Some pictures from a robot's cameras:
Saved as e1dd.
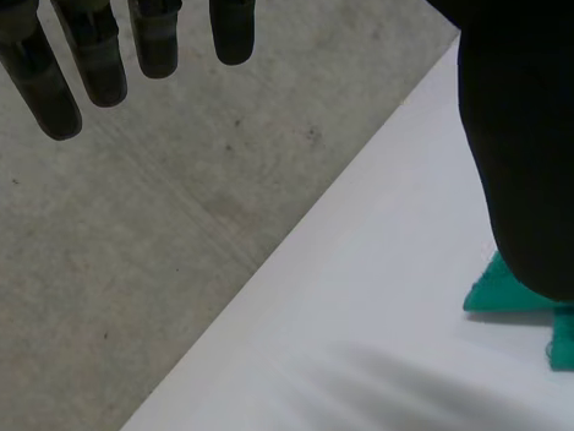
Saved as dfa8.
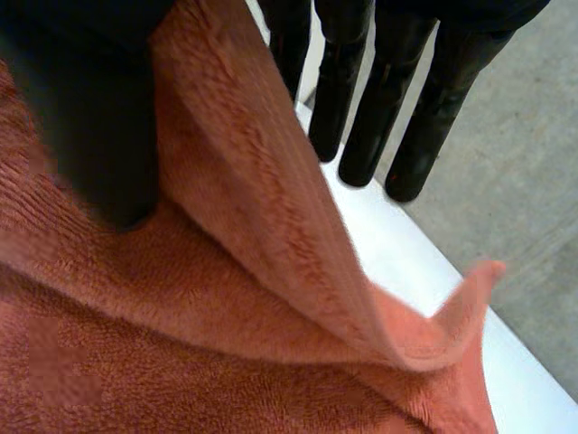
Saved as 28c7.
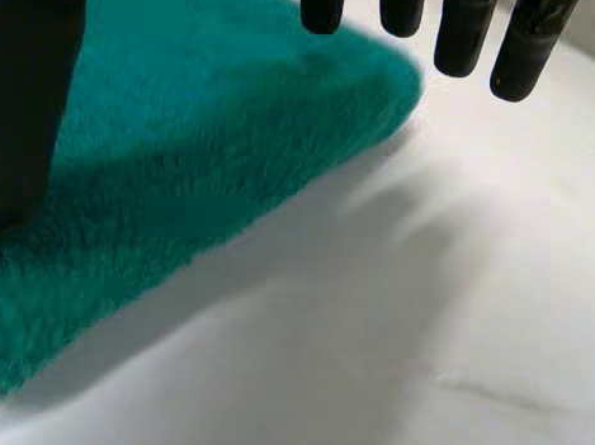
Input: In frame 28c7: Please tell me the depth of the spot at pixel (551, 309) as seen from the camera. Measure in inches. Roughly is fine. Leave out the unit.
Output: 8
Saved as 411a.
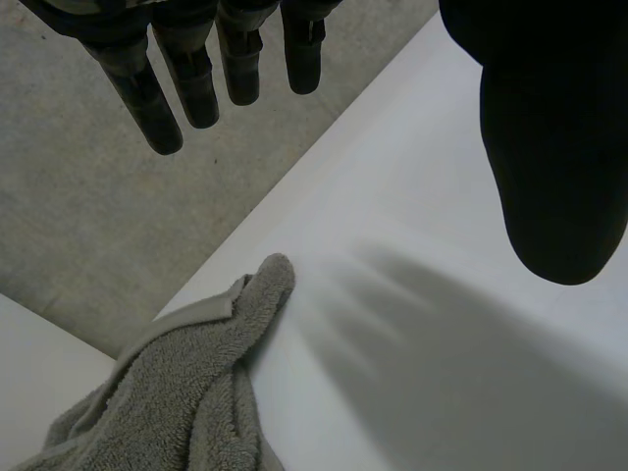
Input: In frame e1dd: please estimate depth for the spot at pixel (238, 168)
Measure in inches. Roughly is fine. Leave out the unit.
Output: 28
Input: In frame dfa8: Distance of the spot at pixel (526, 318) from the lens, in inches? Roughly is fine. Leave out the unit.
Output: 17
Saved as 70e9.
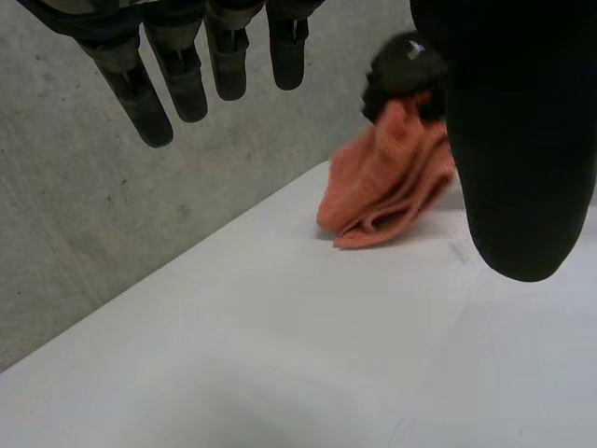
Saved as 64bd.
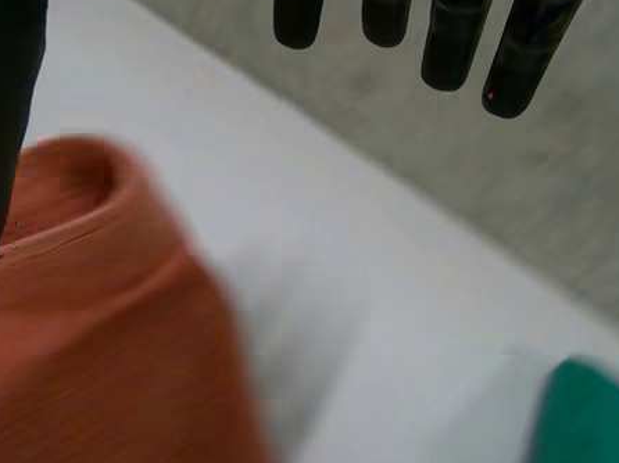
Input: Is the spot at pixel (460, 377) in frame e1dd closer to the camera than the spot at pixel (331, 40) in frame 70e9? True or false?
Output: True.
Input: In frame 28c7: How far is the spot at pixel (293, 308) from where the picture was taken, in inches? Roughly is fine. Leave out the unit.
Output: 6
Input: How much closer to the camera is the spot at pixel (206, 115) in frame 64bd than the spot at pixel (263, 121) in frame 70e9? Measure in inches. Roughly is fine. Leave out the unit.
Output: 14
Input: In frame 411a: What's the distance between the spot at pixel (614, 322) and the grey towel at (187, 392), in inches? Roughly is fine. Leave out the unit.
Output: 9
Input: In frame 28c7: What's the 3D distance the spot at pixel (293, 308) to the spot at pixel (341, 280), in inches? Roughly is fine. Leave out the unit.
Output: 1
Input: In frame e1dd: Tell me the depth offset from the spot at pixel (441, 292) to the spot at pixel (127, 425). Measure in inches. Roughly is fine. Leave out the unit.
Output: 11
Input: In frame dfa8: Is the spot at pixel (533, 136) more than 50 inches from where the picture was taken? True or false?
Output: False.
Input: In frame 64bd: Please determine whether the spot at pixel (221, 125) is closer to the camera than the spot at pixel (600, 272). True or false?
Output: True.
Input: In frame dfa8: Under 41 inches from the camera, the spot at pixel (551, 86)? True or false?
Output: True.
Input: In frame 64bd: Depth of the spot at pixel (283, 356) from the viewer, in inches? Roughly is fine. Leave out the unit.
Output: 12
